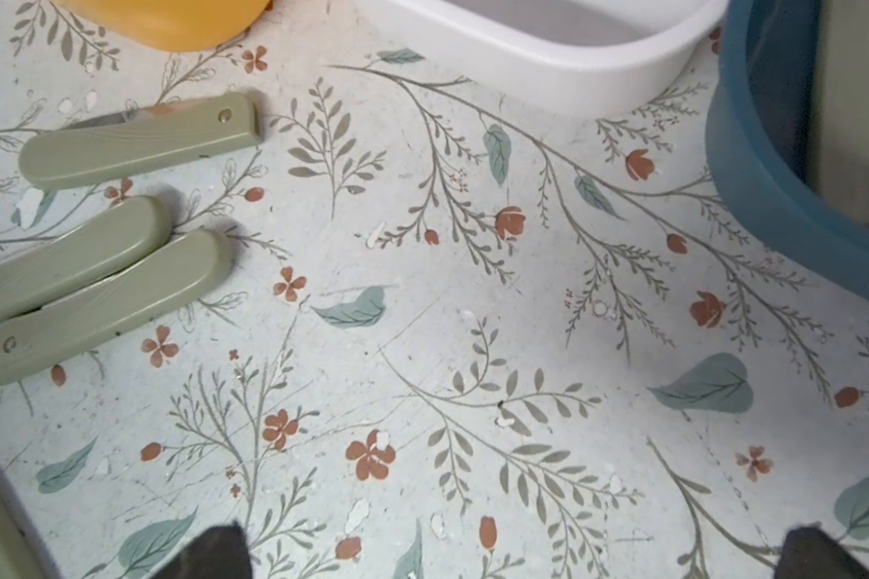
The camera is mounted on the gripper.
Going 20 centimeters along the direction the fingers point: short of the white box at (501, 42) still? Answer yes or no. No
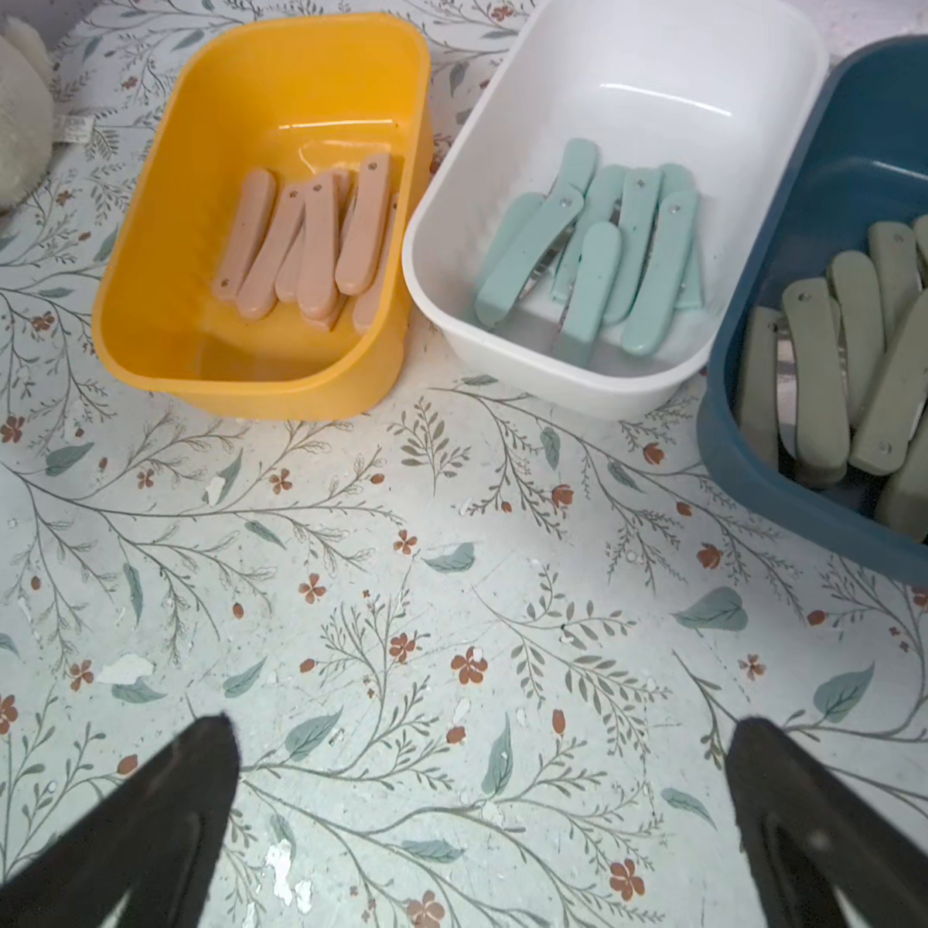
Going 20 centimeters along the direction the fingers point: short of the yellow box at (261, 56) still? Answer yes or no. Yes
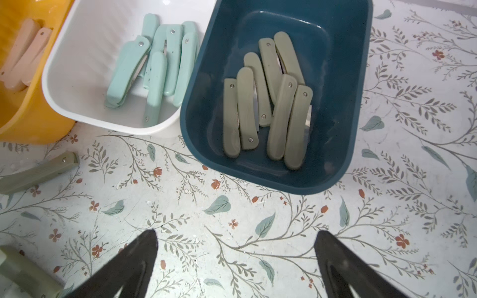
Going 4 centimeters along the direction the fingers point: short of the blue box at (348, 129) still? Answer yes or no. Yes
